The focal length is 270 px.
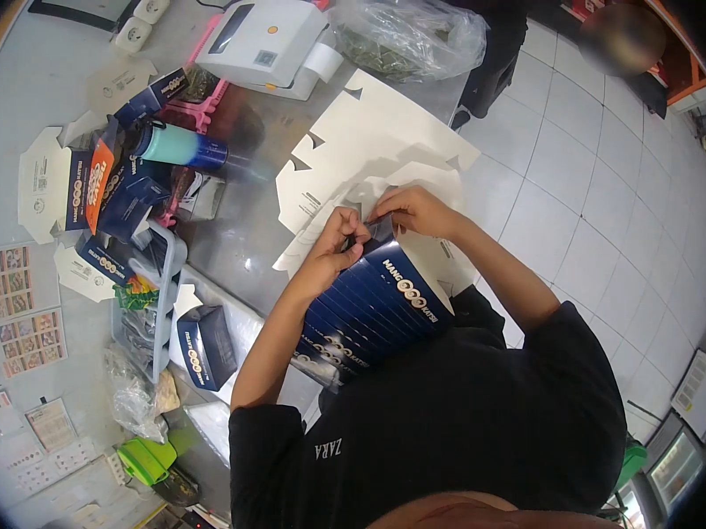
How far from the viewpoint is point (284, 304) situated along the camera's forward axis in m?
0.334

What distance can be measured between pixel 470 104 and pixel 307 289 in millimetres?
1292

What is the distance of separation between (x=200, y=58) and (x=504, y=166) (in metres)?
1.350

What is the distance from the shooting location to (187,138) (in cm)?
43.2

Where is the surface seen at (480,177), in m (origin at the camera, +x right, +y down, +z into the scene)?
(0.647, -0.437, 1.209)

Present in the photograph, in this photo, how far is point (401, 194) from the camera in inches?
14.60

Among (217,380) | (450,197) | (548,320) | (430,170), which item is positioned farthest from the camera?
(450,197)

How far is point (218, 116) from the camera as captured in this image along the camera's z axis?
0.545 metres

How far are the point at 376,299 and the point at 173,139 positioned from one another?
1.558ft

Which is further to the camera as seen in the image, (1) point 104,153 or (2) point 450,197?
(2) point 450,197

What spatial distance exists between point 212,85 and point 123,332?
0.848 m

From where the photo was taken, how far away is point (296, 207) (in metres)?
0.516

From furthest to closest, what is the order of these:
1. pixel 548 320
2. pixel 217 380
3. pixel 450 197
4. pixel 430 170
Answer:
pixel 450 197 > pixel 217 380 > pixel 430 170 > pixel 548 320

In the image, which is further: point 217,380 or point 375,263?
point 217,380

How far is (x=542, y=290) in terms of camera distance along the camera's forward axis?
1.005 ft

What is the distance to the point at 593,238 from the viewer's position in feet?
3.502

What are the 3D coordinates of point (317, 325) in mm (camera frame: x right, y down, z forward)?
(-51, 87, 380)

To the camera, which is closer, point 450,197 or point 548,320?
point 548,320

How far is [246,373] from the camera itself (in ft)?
1.082

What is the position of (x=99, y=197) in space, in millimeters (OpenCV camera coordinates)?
(-477, -127, 332)

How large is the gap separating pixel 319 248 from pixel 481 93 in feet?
4.028

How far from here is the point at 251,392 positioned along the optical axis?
1.075ft

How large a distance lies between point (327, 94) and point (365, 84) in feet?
0.289
